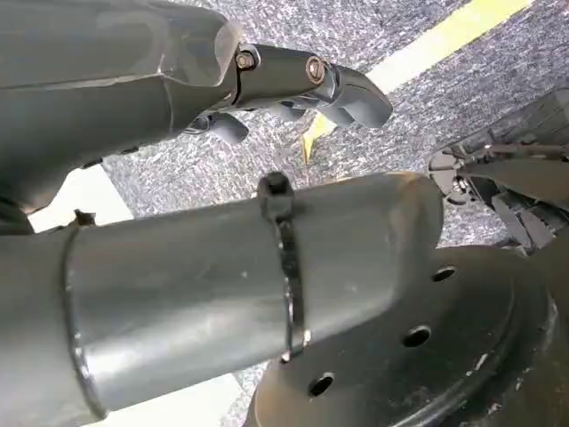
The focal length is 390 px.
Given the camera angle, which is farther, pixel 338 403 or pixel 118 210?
pixel 118 210

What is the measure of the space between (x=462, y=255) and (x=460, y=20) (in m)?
0.521

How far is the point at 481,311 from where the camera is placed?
0.112 m

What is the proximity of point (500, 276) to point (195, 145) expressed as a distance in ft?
2.697

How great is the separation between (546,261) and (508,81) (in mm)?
440

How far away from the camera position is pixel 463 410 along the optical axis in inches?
3.61

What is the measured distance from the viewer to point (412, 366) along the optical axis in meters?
0.106

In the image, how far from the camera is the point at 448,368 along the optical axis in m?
0.099

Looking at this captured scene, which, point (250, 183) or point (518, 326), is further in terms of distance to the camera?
point (250, 183)

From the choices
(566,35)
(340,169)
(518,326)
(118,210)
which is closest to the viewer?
(518,326)

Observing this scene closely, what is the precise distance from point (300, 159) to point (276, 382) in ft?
2.099

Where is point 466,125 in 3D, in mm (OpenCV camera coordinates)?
(276, -133, 583)

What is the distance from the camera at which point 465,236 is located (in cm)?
65.4

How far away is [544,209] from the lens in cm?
28.5

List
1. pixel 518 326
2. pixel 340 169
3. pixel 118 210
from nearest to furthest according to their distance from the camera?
pixel 518 326 < pixel 340 169 < pixel 118 210

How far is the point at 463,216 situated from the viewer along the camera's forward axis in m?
0.644

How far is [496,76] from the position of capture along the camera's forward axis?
1.769 feet

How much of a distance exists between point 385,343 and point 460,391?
2.8cm

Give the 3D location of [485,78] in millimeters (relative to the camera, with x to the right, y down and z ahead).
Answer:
(288, -192, 547)

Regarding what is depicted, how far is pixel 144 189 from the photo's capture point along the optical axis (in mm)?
1024

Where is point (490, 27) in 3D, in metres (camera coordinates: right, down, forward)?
(0.282, -0.255, 0.524)

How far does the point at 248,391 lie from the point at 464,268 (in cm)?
110.3

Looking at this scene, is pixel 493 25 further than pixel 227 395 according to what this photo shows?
No
